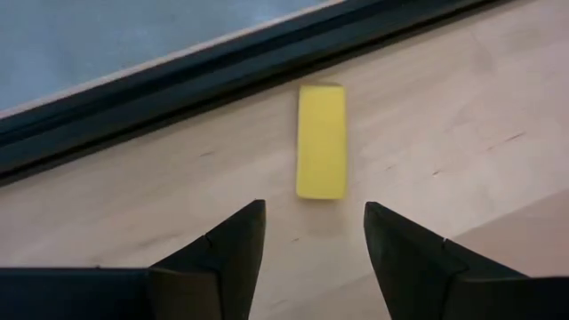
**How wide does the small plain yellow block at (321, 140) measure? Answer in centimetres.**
2.3 centimetres

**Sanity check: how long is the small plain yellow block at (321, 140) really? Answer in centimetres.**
5.4 centimetres

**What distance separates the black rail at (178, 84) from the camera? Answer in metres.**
0.128 metres

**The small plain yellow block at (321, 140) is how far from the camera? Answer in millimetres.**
133 millimetres

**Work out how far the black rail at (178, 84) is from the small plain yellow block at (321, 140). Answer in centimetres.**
6.9 centimetres

